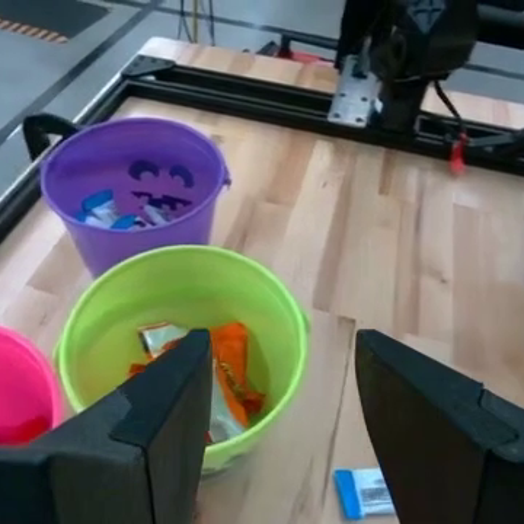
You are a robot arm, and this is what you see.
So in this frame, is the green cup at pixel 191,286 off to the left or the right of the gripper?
Left.
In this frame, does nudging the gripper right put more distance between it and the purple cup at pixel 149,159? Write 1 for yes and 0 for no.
1
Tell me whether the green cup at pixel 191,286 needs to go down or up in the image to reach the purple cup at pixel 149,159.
Up.
